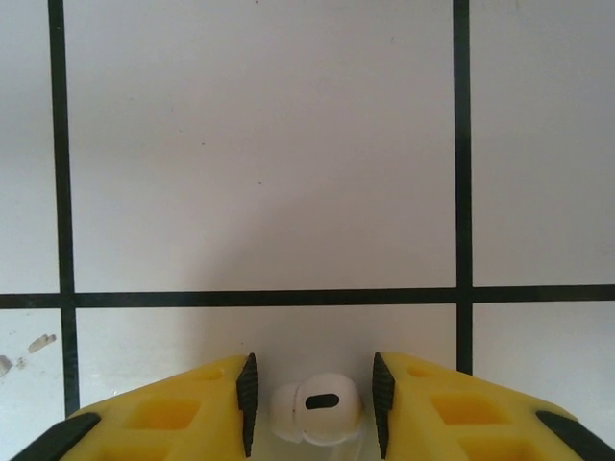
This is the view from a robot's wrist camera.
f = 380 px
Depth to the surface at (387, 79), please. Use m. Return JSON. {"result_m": 0.092}
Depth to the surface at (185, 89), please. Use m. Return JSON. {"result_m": 0.093}
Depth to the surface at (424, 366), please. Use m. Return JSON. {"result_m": 0.080}
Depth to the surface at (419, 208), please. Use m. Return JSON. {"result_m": 0.092}
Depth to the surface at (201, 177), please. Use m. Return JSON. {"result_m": 0.094}
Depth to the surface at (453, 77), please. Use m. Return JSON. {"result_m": 0.091}
